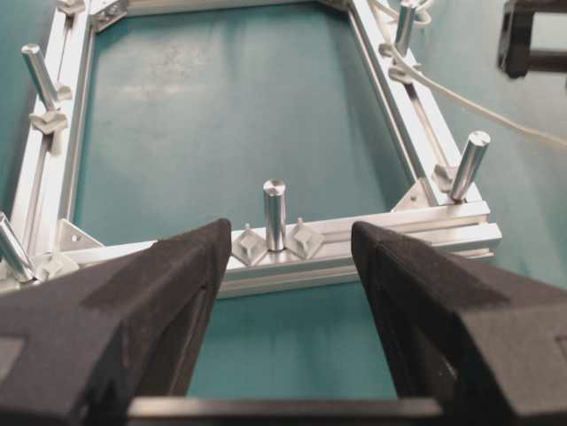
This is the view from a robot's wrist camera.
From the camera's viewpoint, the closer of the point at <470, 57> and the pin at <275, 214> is the pin at <275, 214>.
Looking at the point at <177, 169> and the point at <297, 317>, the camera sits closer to the point at <297, 317>.
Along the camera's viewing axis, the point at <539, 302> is 8 centimetres out.
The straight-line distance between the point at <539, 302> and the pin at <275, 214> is 24 centimetres.
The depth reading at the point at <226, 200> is 41 centimetres.
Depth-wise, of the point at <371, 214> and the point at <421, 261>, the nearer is the point at <421, 261>.
